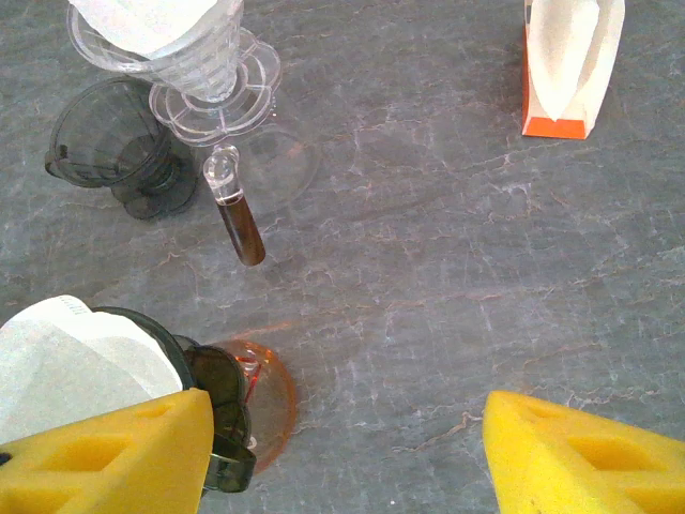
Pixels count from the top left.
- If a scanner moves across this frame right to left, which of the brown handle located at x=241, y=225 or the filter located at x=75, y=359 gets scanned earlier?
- the brown handle
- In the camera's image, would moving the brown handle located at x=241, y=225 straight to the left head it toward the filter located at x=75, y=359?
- yes
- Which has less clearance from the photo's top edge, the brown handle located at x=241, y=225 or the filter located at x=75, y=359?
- the brown handle
